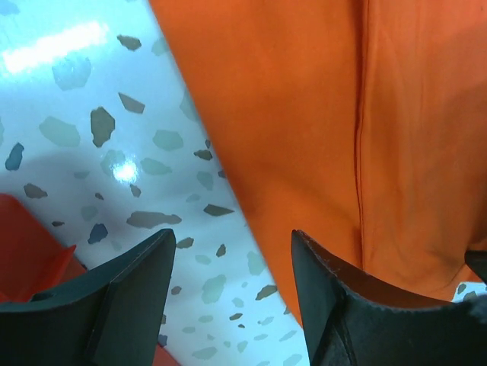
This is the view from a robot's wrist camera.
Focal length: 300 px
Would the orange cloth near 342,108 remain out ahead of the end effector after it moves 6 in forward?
nope

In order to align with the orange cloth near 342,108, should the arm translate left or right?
right

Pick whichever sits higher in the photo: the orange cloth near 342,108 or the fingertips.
the orange cloth near 342,108

